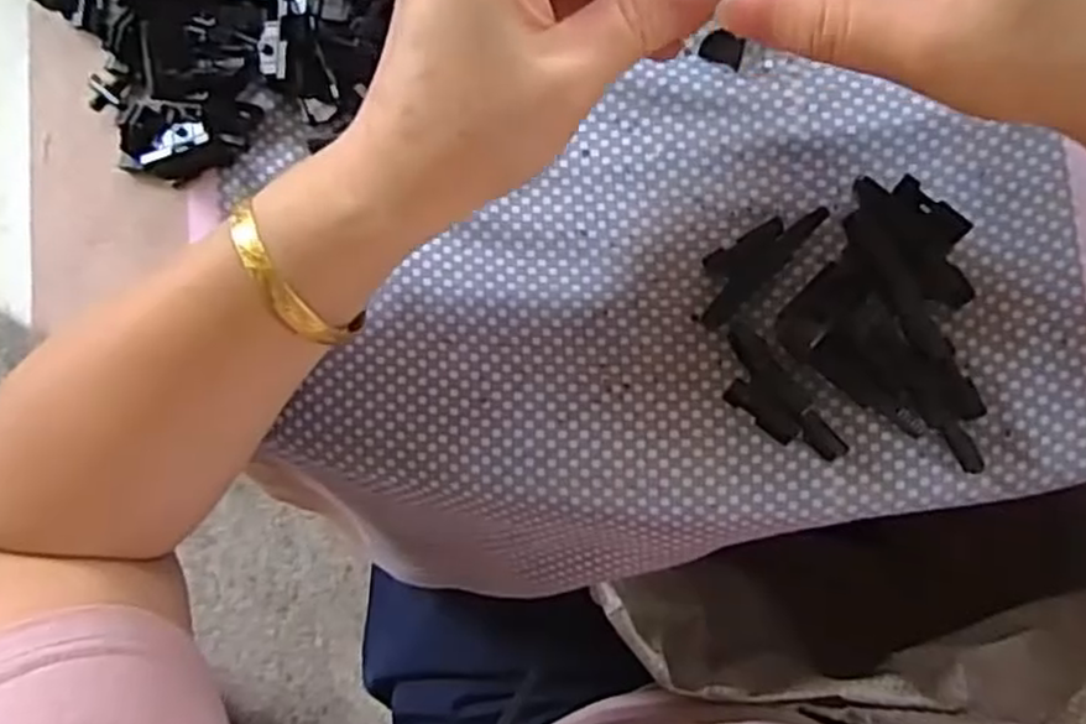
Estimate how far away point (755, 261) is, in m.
0.294
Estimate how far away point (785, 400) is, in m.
0.297
